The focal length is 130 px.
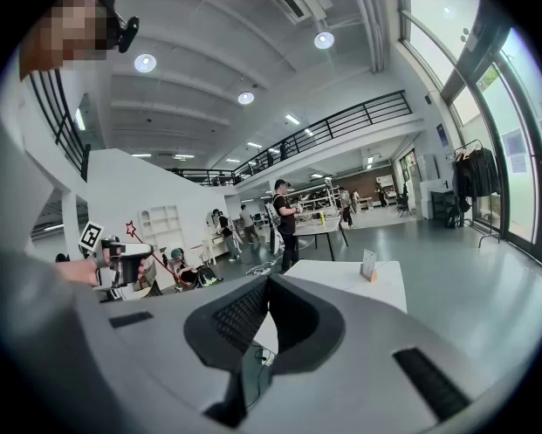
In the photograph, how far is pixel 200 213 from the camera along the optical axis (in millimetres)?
3798

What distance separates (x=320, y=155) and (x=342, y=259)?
10.113ft

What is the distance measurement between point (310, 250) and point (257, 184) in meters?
3.470

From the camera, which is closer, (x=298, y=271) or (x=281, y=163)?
(x=298, y=271)

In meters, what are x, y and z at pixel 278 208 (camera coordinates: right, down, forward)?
(0.127, -0.142, 2.133)

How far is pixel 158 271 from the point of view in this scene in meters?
2.312

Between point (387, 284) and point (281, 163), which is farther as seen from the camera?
point (281, 163)

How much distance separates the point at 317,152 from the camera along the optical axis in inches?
144.58

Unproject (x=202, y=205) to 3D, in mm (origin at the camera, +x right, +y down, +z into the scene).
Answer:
(-2165, -352, 3926)

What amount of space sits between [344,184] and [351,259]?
455.9 centimetres

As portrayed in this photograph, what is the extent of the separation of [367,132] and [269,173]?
3.479 metres

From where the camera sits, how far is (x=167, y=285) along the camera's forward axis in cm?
236.7

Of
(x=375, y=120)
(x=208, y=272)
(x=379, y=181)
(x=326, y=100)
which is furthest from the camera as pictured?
(x=379, y=181)

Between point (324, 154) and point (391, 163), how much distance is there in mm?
3739

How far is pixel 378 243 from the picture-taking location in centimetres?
228.7

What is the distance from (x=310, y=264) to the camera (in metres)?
0.927

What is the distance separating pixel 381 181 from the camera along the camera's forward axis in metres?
4.731

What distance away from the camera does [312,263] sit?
36.84 inches

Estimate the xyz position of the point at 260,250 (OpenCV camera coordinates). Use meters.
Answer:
(-0.324, 1.026, 4.012)

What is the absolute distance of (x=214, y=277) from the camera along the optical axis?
2.354 metres

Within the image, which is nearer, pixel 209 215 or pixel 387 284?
pixel 387 284

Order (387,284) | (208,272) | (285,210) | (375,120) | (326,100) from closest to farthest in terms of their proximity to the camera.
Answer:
(387,284) < (285,210) < (208,272) < (375,120) < (326,100)

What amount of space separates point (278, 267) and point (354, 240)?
6.313ft
